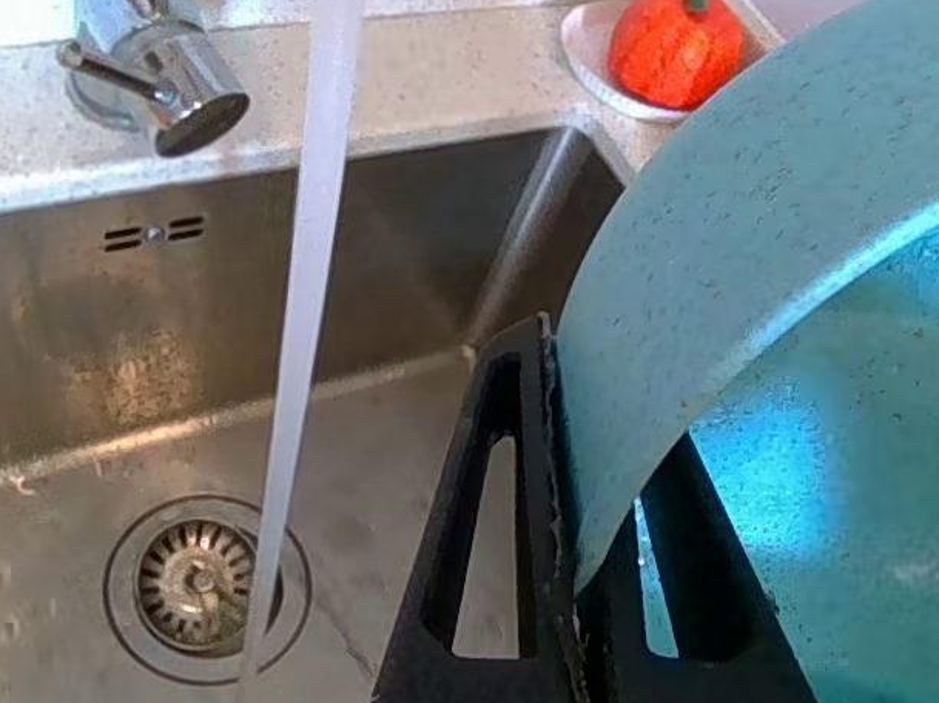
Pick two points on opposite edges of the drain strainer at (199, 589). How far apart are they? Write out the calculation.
True size ~ 11.9 cm
Edges: (105, 589), (309, 589)
Size in pixels = 309 - 105 = 204 px
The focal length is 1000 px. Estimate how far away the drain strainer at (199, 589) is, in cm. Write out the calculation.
Depth = focal length * true size / size in pixels = 1000 * 11.9 / 204 = 58.3 cm
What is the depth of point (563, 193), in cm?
62.8
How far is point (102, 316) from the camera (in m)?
0.540
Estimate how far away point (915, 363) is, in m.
0.160
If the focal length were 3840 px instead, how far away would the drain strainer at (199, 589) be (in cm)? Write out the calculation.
Depth = focal length * true size / size in pixels = 3840 * 11.9 / 204 = 224.0 cm
